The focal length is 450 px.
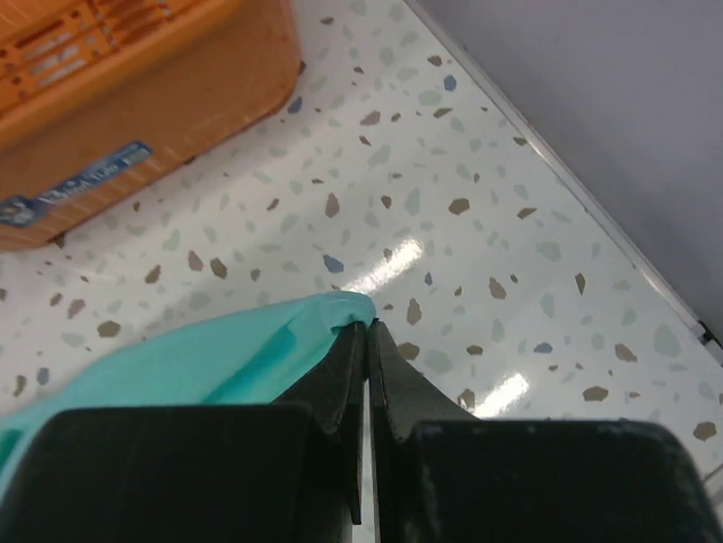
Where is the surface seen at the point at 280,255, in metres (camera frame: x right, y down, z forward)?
(-0.080, -0.021, 0.397)

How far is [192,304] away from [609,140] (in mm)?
384

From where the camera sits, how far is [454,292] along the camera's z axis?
1.266 ft

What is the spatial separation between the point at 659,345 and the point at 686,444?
8.1 cm

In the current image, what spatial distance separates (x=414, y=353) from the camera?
14.98 inches

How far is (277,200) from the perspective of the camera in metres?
0.40

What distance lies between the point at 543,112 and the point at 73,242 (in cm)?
45.0

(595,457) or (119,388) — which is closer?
(595,457)

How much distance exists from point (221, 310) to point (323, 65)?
0.25m

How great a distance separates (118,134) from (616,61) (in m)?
0.35

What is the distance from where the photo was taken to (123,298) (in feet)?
1.30

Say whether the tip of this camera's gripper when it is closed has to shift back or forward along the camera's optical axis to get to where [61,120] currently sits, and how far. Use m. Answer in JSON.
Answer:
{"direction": "forward", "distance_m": 0.113}

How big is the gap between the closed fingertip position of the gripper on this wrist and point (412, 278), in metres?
0.24

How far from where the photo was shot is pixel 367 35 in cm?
42.1

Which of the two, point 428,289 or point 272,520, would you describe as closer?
point 272,520

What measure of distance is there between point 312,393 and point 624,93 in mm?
349

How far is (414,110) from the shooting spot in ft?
1.34

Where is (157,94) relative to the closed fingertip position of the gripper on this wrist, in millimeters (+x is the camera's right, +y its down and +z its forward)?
(-139, -139, 140)

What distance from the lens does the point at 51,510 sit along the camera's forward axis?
1.15 inches

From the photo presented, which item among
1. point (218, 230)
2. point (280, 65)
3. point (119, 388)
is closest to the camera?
point (119, 388)

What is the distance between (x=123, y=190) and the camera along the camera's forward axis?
0.38 metres

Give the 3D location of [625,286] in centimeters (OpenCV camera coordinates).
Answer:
(21.9, 0.7, 38.0)

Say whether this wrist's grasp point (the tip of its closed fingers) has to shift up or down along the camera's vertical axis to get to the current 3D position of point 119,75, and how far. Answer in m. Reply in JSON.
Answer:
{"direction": "up", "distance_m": 0.134}

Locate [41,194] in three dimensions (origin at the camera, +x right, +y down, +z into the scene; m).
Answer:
(-0.238, -0.061, 0.317)

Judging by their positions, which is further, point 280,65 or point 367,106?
point 367,106

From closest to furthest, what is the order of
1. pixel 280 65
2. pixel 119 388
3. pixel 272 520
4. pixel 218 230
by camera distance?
pixel 272 520 → pixel 119 388 → pixel 280 65 → pixel 218 230

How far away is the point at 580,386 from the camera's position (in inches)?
14.60
